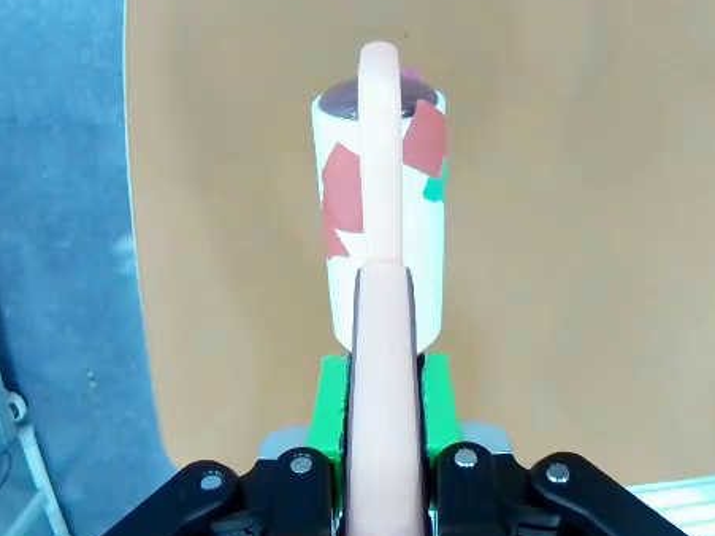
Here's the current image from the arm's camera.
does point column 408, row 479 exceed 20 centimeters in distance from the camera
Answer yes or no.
no
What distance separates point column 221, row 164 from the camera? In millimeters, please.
Estimated at 370 millimeters.
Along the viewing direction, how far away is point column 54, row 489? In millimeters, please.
The depth is 1445 millimeters.
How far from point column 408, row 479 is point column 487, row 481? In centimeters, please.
The distance is about 1.5 centimeters.
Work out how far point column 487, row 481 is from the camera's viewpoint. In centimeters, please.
It's about 9.7 centimeters away.
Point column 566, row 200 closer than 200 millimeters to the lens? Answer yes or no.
no
